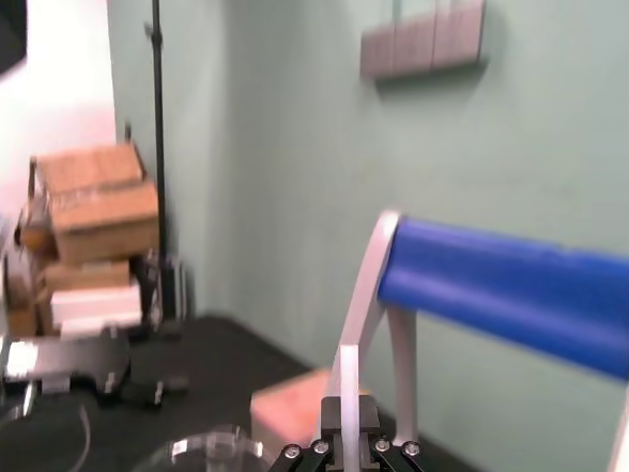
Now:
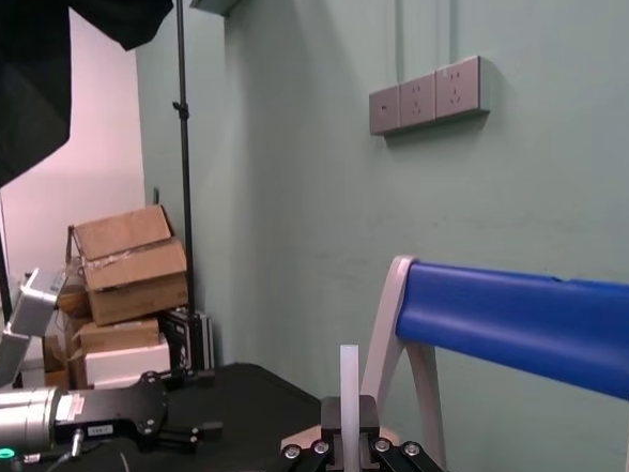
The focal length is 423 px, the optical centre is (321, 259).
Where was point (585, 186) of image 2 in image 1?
[582, 151]
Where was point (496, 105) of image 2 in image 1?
[497, 57]
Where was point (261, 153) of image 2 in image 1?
[242, 93]
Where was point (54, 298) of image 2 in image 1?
out of view
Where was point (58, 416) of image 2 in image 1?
[7, 372]
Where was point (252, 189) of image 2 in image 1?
[231, 132]
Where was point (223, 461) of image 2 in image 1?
[188, 419]
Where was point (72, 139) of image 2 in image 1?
[31, 61]
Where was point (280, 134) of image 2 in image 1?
[263, 73]
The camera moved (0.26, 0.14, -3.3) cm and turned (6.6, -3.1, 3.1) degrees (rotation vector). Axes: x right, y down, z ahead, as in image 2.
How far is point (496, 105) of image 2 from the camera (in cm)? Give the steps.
In image 1: (497, 57)
Lens distortion: small
Without the rotation = (497, 57) rotated by (-6.6, 3.1, -3.1) degrees = (505, 101)
Parallax in x = 505 - 496 = 9 px, too small to triangulate
Estimated depth ~ 70.9 cm
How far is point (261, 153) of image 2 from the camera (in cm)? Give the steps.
In image 1: (242, 93)
Lens distortion: small
Without the rotation = (242, 93) rotated by (-6.6, 3.1, -3.1) degrees = (261, 152)
Parallax in y = 152 - 153 = -1 px, too small to triangulate
Estimated depth ~ 134.9 cm
